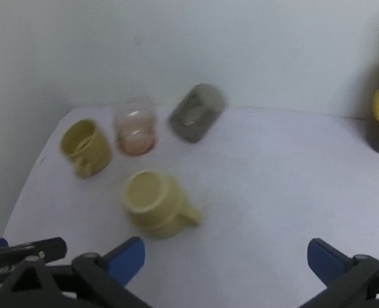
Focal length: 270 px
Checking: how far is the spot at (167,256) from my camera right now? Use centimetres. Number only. 33.3
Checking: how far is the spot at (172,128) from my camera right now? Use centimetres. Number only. 46.5
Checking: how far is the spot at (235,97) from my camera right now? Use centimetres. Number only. 46.2
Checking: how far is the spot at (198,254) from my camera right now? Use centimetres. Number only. 32.3
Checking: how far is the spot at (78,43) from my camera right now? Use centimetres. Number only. 47.3
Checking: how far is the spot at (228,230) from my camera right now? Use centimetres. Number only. 33.1
